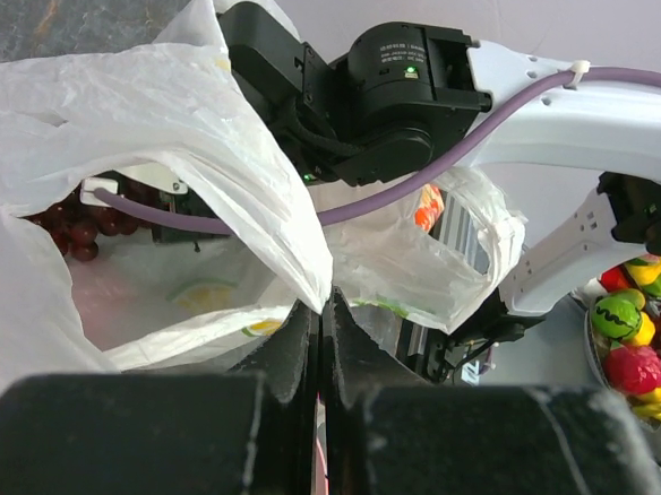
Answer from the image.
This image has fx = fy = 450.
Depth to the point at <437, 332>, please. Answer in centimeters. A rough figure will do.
Approximately 64 centimeters.

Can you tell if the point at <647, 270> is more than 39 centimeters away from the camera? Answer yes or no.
Yes.

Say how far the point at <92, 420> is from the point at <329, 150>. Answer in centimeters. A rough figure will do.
Approximately 23 centimeters.

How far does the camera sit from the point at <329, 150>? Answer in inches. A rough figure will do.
Approximately 10 inches.

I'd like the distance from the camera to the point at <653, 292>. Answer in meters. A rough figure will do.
Approximately 0.91 meters.

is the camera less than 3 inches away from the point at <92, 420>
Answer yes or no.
Yes.

